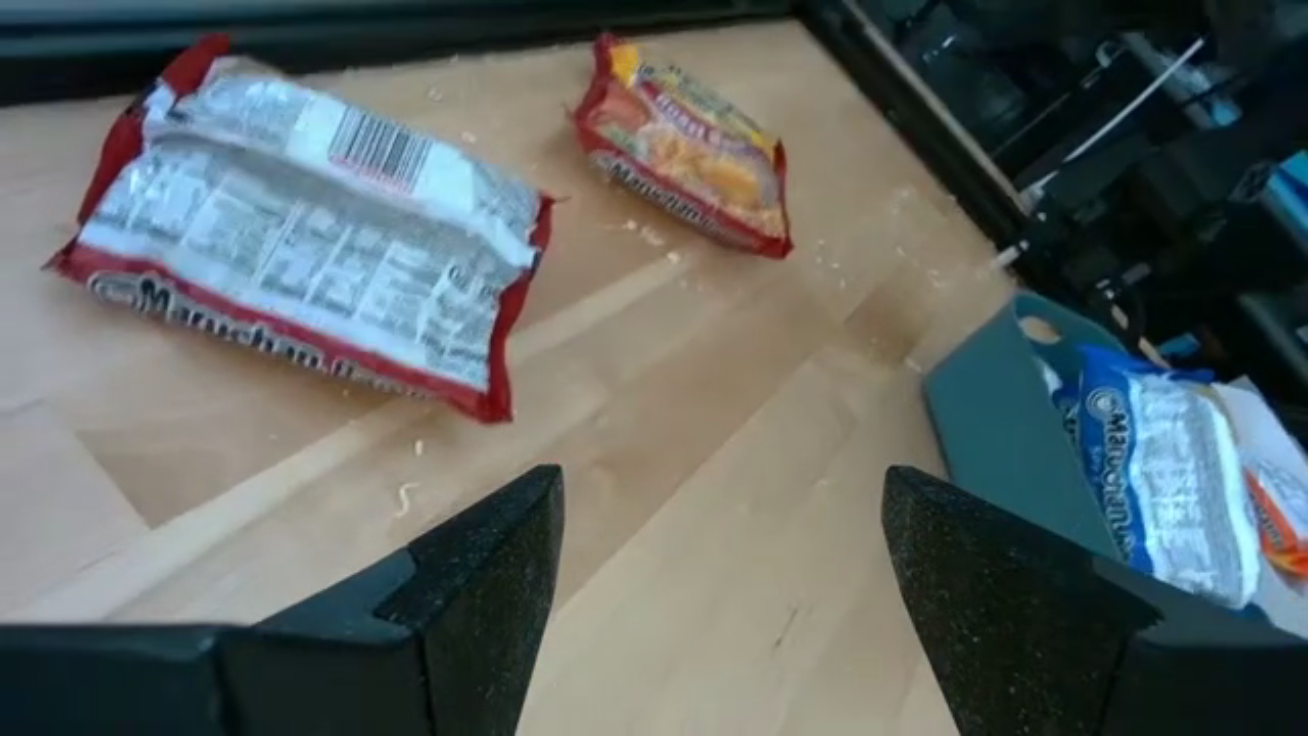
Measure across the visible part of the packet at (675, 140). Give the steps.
Physical size ≈ 12.9 cm
Edge pixels: (588, 89), (784, 205)
Size in pixels = √((784 − 588)² + (205 − 89)²) = 228 px
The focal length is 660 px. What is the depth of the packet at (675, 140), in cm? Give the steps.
Depth = focal length × physical size / size in pixels = 660 × 12.9 / 228 = 37.3 cm
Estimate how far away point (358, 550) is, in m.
0.207
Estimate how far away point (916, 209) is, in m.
0.584
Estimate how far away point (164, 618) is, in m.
0.173
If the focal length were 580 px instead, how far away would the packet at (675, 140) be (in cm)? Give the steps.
Depth = focal length × physical size / size in pixels = 580 × 12.9 / 228 = 32.8 cm
